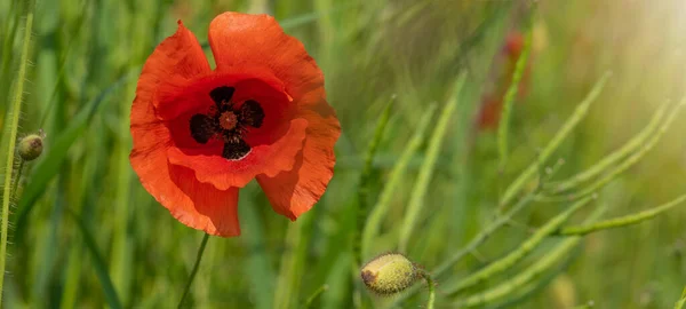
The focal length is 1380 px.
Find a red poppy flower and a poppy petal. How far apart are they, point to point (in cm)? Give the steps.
Red poppy flower: pixel (233, 123), depth ≈ 49.9 cm
Poppy petal: pixel (159, 141), depth ≈ 45.9 cm
Offset in the image plane ≈ 2.3 cm
Depth offset = 49.9 - 45.9 = 4.0 cm
Total distance = sqrt(offset in the image plane^2 + depth offset^2) = sqrt(2.3^2 + 4.0^2) = 4.6 cm
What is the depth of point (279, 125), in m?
0.482
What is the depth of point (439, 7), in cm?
74.3
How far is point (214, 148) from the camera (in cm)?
48.7
